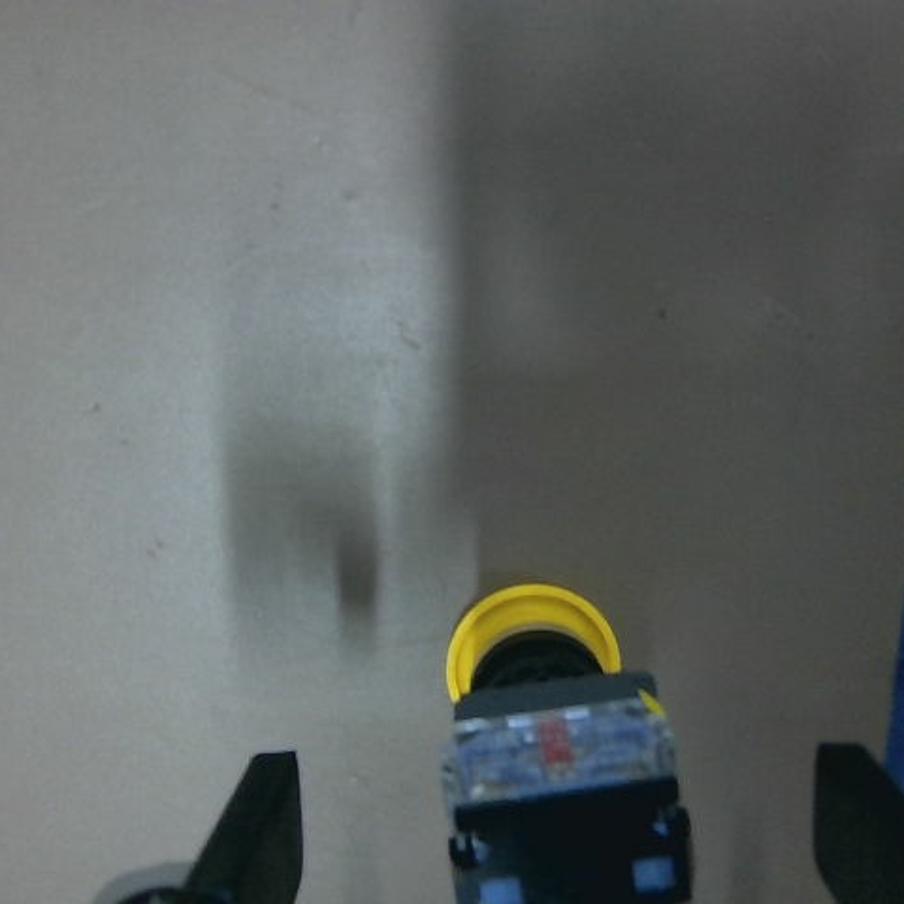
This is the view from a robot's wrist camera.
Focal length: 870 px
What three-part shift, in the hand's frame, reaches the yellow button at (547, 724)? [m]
0.002 m left, then 0.018 m up, then 0.023 m back

